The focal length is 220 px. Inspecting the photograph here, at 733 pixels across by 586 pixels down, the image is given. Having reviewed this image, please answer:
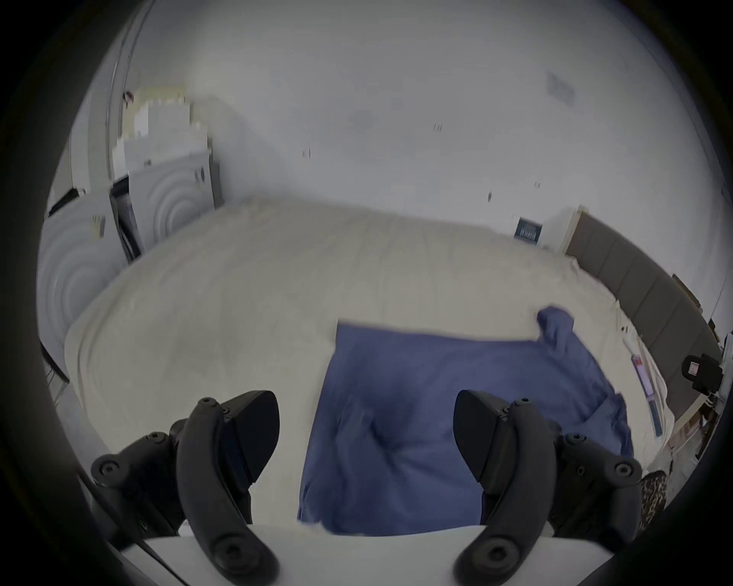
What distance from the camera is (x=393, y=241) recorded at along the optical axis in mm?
701

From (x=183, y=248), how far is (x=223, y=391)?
0.60m

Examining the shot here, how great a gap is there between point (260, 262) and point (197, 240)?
36.5 cm

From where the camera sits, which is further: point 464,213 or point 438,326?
point 464,213

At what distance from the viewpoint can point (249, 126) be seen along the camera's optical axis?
85.6 centimetres

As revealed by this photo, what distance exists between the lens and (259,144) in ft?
3.03

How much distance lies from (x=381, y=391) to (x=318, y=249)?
439 millimetres

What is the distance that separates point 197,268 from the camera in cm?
48.1

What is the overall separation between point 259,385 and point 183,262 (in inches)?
19.96

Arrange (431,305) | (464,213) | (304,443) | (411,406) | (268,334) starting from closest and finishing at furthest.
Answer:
(304,443), (411,406), (268,334), (431,305), (464,213)

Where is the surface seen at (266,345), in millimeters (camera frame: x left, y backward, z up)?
(169, -331, -88)

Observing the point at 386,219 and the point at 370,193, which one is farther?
the point at 370,193

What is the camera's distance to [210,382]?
259 mm

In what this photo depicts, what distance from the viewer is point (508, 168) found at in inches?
32.90

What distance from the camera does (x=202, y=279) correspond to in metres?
0.44

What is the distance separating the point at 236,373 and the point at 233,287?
23.3 centimetres

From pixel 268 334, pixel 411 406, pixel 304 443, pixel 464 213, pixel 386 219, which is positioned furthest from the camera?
pixel 464 213

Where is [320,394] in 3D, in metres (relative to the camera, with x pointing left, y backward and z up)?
(0.067, -0.280, -0.142)

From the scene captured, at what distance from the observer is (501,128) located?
72.0cm

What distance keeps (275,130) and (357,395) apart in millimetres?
1275

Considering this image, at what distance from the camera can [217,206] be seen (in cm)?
112.7

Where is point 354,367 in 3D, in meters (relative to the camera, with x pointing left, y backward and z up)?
(0.019, -0.319, -0.114)

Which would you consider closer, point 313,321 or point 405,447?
point 405,447
